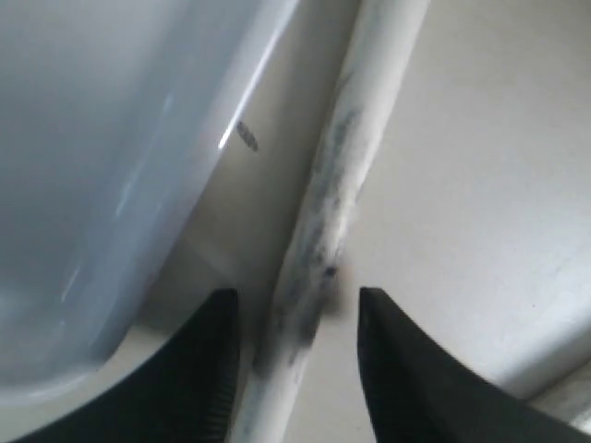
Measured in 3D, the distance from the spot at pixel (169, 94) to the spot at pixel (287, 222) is 4.2 cm.
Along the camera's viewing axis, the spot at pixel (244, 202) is 11.4 cm out.
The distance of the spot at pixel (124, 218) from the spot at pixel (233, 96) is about 4.0 cm.
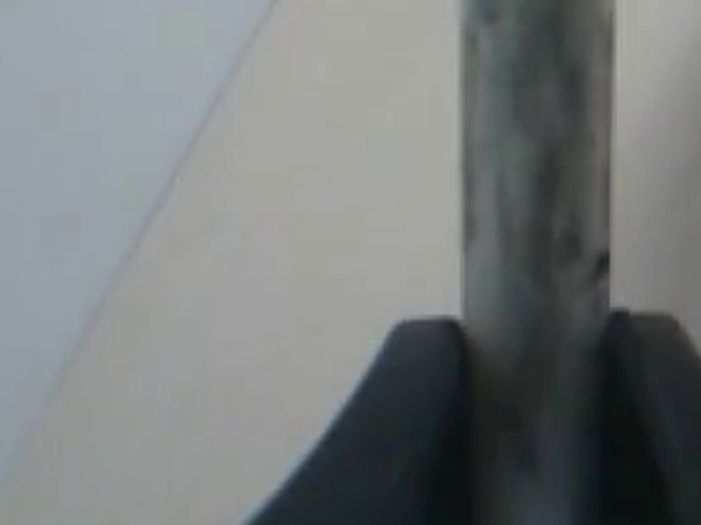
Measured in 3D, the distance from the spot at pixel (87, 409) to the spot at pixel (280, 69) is 19.6 cm.
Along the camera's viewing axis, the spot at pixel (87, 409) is 66.4 cm out.
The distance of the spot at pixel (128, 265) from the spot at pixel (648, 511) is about 59.0 cm.
